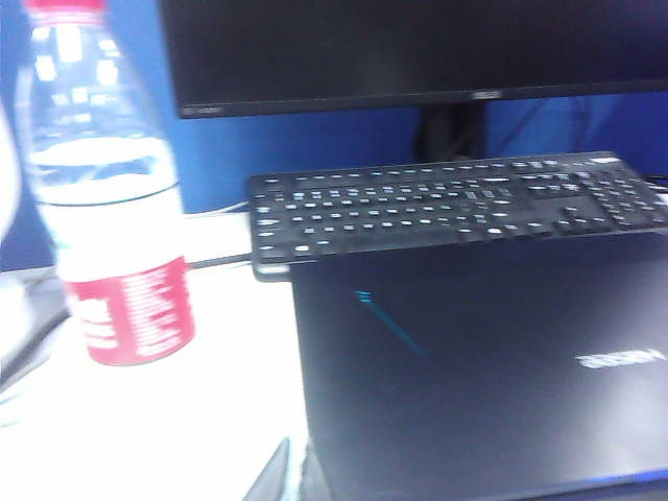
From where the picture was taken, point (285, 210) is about 47.2cm away.
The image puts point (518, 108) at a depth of 68.1cm.
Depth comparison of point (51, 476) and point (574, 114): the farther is point (574, 114).
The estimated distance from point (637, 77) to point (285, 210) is 42.0cm.
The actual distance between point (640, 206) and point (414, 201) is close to 23.8cm.
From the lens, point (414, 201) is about 48.9cm away.
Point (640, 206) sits 50.0cm from the camera.
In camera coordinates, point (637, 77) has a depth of 53.1cm.
